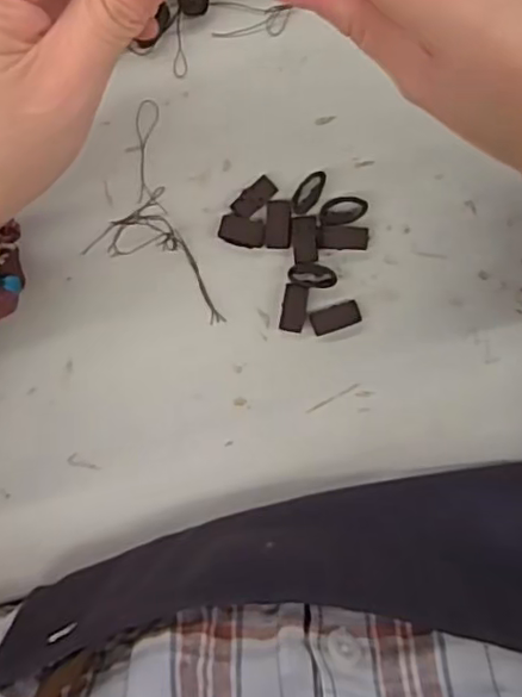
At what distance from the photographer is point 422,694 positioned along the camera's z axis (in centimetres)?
25.0

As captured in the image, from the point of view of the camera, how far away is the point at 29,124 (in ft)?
0.642

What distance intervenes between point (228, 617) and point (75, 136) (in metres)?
0.174

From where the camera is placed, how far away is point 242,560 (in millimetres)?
249

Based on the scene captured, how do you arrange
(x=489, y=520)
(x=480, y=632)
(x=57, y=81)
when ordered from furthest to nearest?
(x=489, y=520)
(x=480, y=632)
(x=57, y=81)

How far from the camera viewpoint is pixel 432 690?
0.826ft

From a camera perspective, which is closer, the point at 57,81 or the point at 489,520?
the point at 57,81

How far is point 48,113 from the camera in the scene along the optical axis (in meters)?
0.196

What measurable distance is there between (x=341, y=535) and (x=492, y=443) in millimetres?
85

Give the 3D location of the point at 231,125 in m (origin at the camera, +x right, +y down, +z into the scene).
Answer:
(-0.013, -0.097, 0.293)

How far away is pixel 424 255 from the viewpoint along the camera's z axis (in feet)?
0.980

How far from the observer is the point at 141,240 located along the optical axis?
29.8cm

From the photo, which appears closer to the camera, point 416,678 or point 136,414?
point 416,678

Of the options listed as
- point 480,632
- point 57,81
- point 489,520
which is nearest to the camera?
point 57,81

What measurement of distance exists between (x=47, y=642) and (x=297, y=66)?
0.786ft

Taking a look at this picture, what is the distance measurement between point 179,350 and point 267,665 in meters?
0.125

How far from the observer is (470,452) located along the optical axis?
1.007 feet

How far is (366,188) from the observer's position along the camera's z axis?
29.6 centimetres

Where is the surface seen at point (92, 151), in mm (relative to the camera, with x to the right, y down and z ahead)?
(-73, -85, 294)

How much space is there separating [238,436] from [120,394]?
5.4 cm

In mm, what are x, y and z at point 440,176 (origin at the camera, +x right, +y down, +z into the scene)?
(78, -75, 297)

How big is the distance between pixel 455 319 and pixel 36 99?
195 mm

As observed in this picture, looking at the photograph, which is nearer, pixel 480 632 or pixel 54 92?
pixel 54 92
